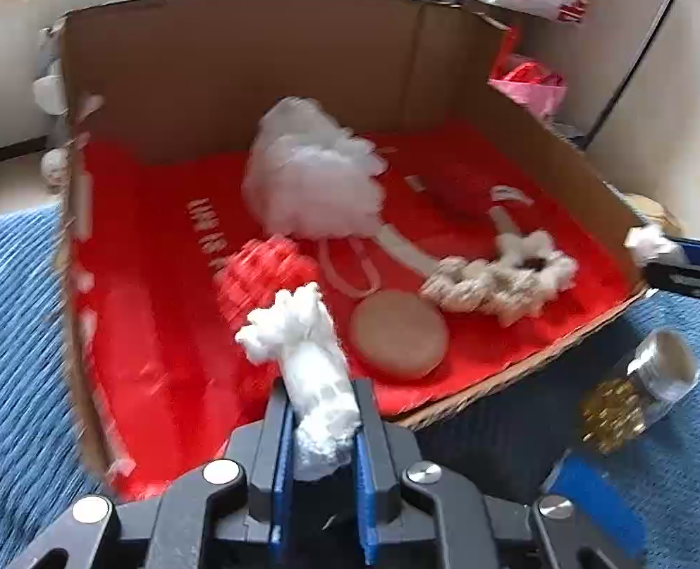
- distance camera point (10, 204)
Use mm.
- Depth: 1258mm.
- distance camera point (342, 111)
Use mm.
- Depth: 361mm.
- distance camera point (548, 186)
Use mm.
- Depth: 342mm.
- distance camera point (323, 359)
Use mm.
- Depth: 109mm.
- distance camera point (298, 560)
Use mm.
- Depth: 158mm.
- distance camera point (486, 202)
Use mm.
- Depth: 335mm.
